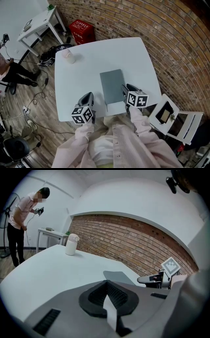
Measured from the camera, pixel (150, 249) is 54.7 cm away.
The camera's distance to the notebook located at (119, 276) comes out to 28.3 cm.
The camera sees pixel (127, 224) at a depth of 67.8 cm.
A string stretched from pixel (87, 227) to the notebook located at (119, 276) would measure 120.9 cm.
